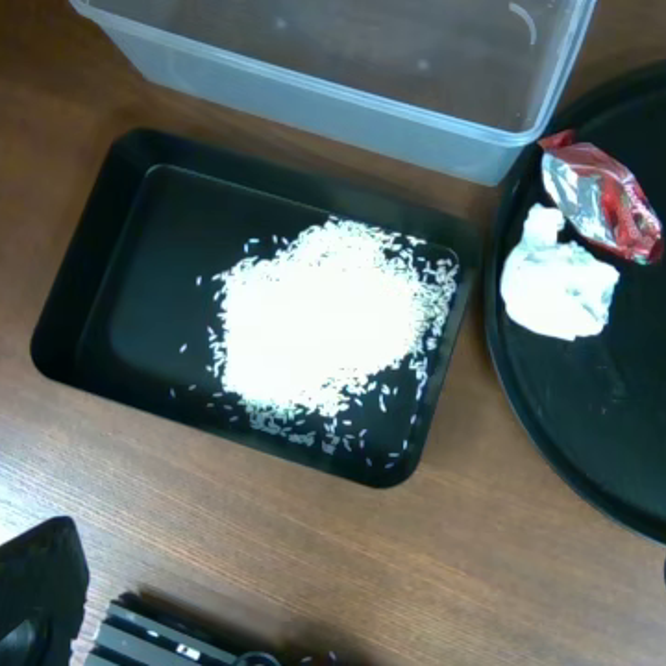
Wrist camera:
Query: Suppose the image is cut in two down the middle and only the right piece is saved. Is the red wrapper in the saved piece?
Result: yes
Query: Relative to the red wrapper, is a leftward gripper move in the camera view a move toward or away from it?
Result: away from
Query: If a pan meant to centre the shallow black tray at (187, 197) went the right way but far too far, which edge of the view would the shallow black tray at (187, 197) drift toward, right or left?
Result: right
